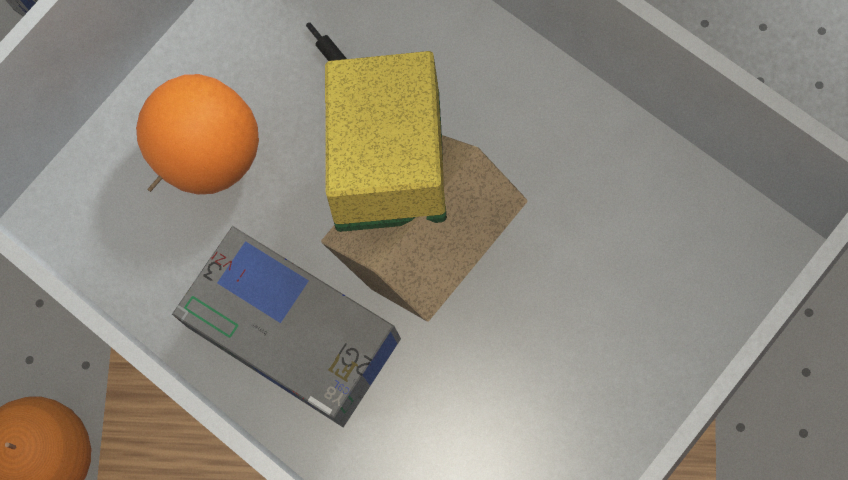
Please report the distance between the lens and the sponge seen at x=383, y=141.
Approximately 0.770 meters
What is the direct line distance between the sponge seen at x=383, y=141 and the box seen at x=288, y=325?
Approximately 0.116 meters
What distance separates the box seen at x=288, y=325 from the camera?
Approximately 0.809 meters
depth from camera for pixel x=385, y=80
Approximately 0.792 meters
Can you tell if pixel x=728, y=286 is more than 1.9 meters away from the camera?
No
